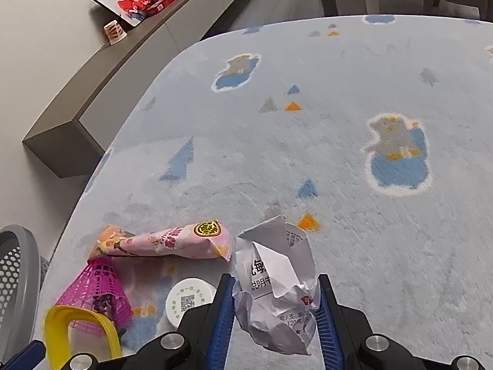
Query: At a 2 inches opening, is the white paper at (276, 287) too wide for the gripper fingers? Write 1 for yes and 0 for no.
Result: 0
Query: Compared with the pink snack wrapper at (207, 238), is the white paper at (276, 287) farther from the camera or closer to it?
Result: closer
